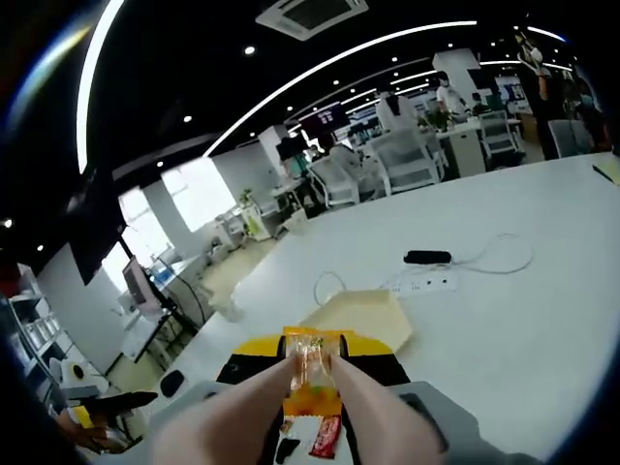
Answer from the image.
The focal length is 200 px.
Is the power strip at (418, 284) further away from the camera than point (175, 246)? Answer yes or no.
no
Does point (385, 323) appear closer to the camera than point (401, 108) in this picture? Answer yes or no.
yes
Could you estimate how far point (262, 281) is from the camera? Tell me briefly.
Somewhere near 28 inches.
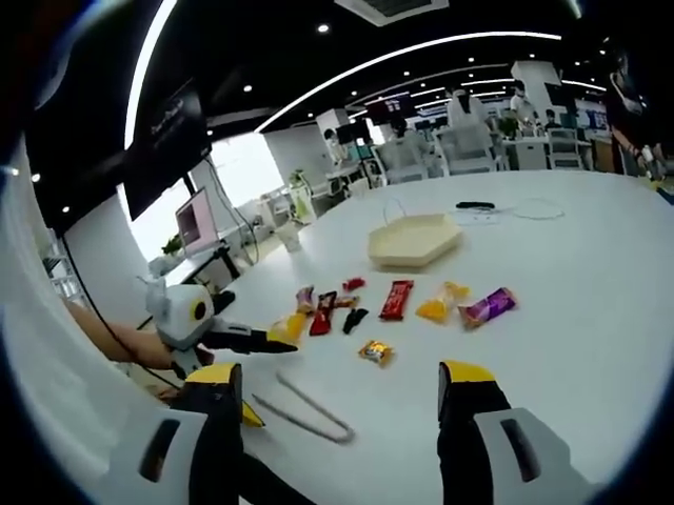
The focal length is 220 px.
Is the container at (414, 240) further away from the camera than point (294, 380)? Answer yes or no.
yes
Does point (462, 98) appear closer to the camera than point (181, 271) in this picture? Answer yes or no.
no
Could you estimate how far point (419, 442) is from the camera? Tell me briefly.
Somewhere near 6 inches.
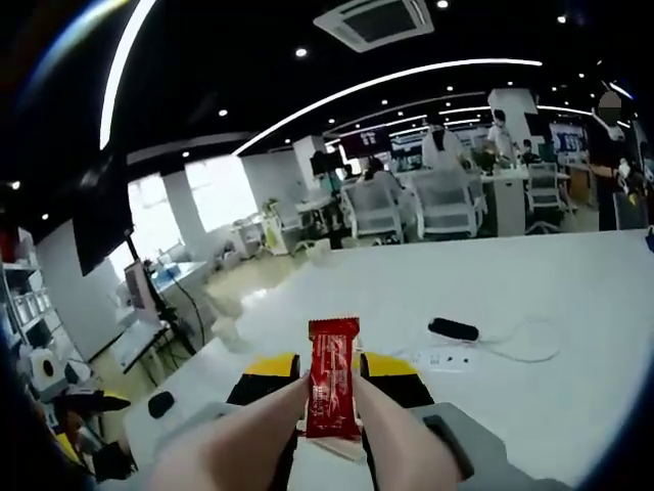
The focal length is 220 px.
Is point (504, 161) further away from the camera than the red snack bar at (332, 390)? Answer yes or no.
yes
Does point (476, 406) appear closer to the camera than point (222, 176) in this picture? Answer yes or no.
yes
Could you estimate how far point (411, 318) is from the camera? Tell me briefly.
Somewhere near 19 inches.
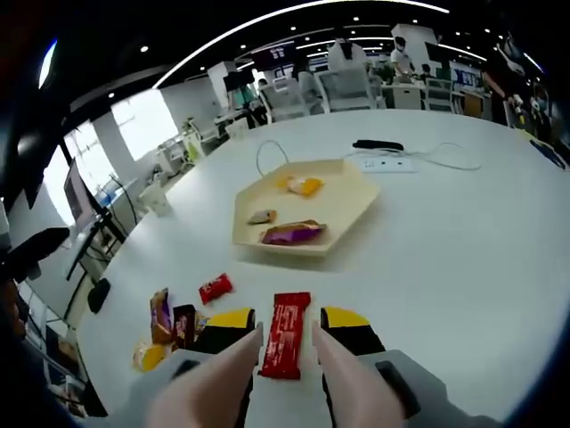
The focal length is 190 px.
Is the red bar at (285, 333) further away from the camera than the orange snack at (301, 185)? Answer yes or no.
no
Does point (395, 198) appear closer to the camera than point (206, 89) in this picture? Answer yes or no.
yes
Could you estimate how far the purple pack at (287, 234) is from the camera? Tell me briefly.
Somewhere near 9 inches.
